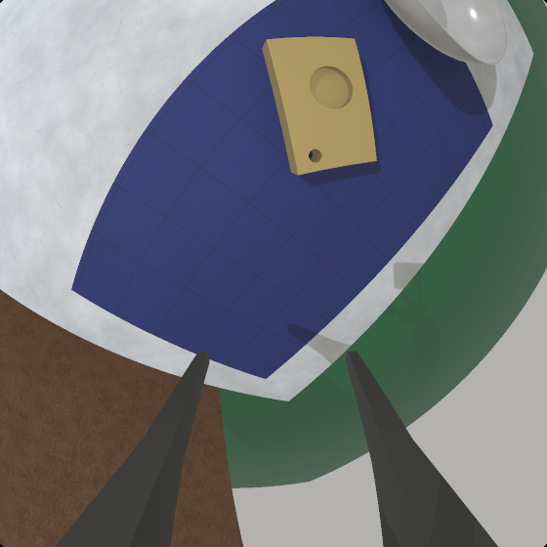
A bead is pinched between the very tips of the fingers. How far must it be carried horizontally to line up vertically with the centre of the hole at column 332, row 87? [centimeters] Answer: Approx. 15.7 cm
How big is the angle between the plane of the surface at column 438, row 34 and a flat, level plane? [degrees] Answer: Approx. 85 degrees
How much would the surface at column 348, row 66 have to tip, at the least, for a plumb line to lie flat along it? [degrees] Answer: Approx. 89 degrees
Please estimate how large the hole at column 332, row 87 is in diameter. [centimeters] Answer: Approx. 3.1 cm
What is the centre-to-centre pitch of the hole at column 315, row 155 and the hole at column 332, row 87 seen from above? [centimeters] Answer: Approx. 5.0 cm
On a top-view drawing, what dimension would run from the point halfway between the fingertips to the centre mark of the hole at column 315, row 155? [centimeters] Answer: Approx. 10.8 cm
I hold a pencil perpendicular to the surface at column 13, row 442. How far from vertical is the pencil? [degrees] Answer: Approx. 90 degrees
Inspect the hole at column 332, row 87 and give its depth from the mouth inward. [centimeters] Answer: Approx. 0.6 cm
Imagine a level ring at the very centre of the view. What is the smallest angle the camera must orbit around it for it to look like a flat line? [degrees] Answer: Approx. 57 degrees
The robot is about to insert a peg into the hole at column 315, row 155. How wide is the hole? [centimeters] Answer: Approx. 0.9 cm
